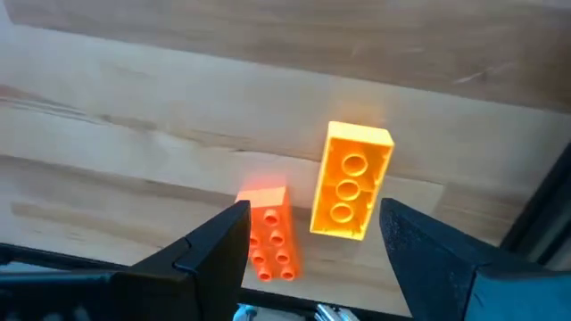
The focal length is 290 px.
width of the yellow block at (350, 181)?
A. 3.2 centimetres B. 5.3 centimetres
A
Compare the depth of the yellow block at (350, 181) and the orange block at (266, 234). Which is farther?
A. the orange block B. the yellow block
A
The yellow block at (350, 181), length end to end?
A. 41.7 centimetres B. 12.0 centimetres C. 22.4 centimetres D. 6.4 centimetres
D
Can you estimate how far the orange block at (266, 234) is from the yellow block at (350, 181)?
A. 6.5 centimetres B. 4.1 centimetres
A
